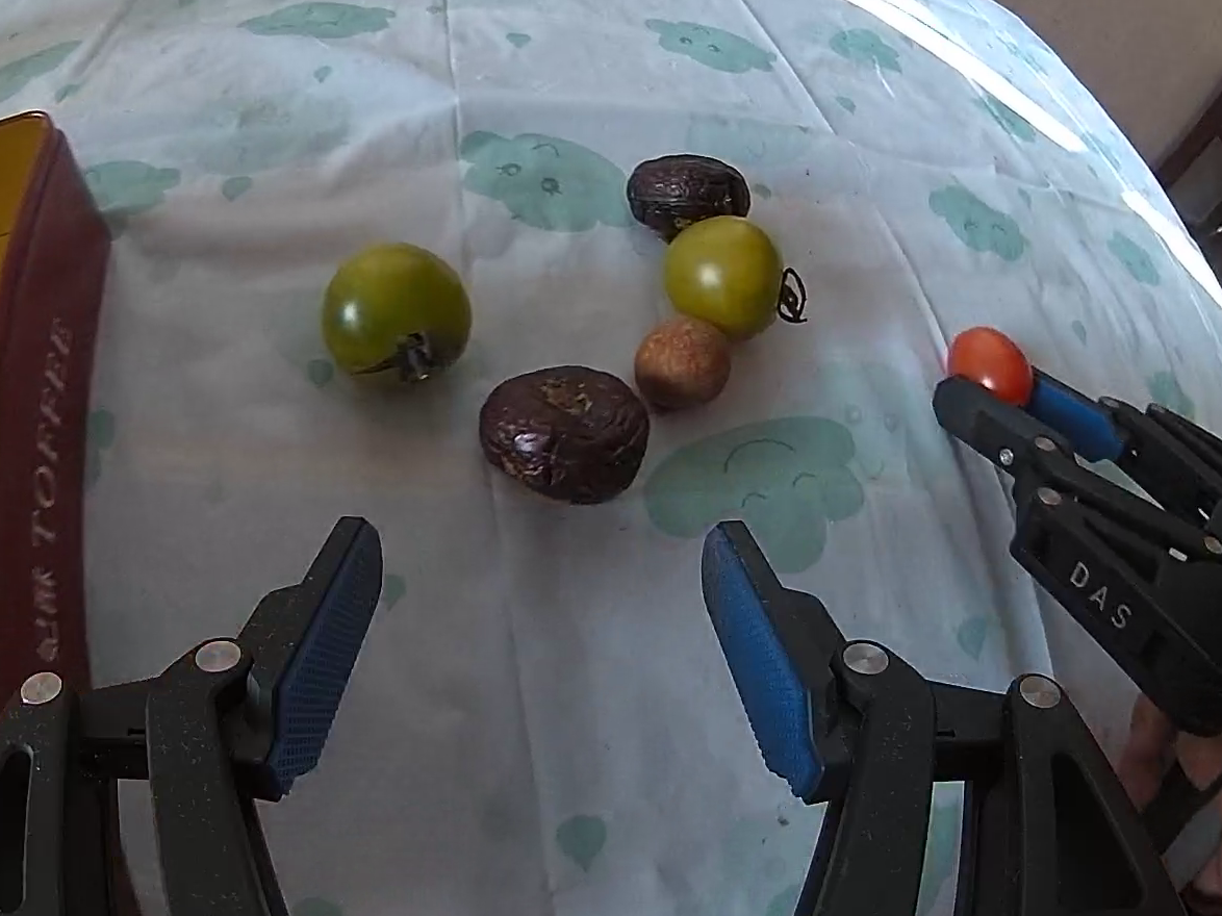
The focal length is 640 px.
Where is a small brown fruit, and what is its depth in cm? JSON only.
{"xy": [683, 361], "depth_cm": 15.8}
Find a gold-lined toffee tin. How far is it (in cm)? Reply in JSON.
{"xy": [35, 386], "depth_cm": 11.5}
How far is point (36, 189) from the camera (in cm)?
12.2
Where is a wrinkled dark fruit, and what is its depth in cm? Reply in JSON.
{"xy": [563, 434], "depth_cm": 13.5}
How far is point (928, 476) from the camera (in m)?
0.173
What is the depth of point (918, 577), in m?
0.155
